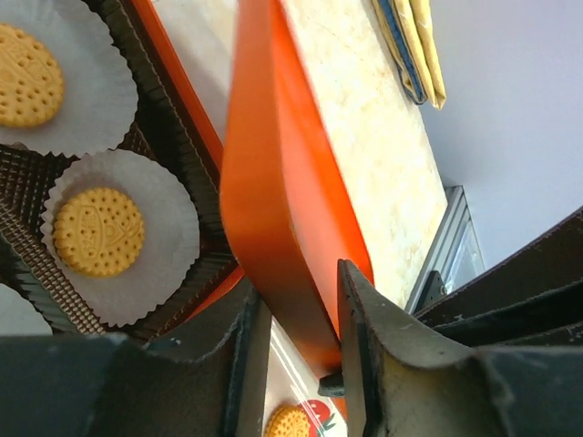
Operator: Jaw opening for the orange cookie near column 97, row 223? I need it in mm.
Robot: 46 millimeters, roughly.
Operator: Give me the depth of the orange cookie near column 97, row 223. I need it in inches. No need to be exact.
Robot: The orange cookie near column 97, row 223 sits about 8 inches away.
